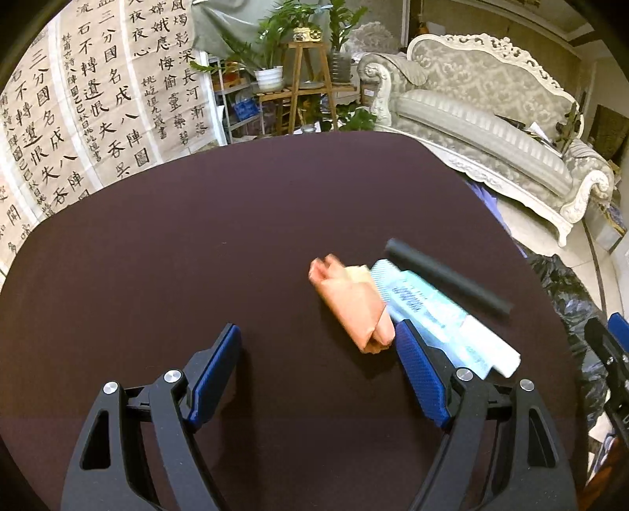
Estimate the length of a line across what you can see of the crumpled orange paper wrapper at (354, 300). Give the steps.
Real span ≈ 2.4 cm
Edge pixels: (334, 315), (375, 286)
Apparent span = √((375 - 334)² + (315 - 286)²) = 50 px
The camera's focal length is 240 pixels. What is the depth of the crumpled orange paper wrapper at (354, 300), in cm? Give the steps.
Distance from the camera = focal length · real span / apparent span = 240 · 2.4 / 50 = 11.5 cm
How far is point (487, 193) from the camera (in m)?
1.21
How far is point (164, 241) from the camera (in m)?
0.17
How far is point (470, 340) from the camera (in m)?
0.11
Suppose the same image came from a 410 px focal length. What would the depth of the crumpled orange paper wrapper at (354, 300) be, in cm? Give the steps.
Distance from the camera = focal length · real span / apparent span = 410 · 2.4 / 50 = 19.7 cm
